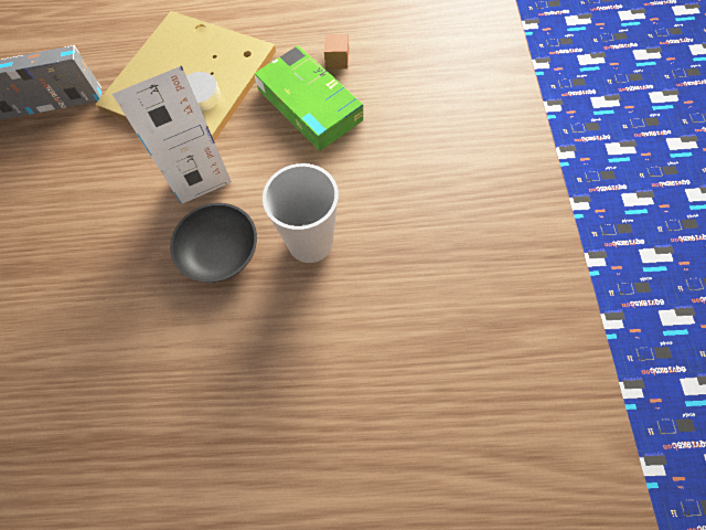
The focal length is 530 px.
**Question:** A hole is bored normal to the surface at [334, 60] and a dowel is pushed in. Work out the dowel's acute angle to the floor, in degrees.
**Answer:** 0 deg

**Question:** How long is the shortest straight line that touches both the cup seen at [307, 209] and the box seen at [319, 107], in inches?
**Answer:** 4 inches

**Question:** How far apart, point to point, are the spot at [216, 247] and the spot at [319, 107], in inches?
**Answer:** 8 inches

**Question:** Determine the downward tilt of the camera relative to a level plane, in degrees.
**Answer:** 66 deg

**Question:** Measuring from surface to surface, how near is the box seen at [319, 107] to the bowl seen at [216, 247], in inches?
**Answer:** 5 inches

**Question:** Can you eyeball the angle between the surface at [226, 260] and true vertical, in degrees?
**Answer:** 89 deg

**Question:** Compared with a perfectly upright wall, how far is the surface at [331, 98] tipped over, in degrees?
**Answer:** 90 deg

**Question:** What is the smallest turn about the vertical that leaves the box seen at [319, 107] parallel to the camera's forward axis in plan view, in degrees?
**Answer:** 36 deg

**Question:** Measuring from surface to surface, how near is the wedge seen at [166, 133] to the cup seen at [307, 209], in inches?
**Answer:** 3 inches

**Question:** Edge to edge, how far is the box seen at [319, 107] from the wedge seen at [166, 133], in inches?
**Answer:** 4 inches

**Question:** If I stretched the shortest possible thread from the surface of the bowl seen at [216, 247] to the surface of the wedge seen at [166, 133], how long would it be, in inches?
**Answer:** 1 inch

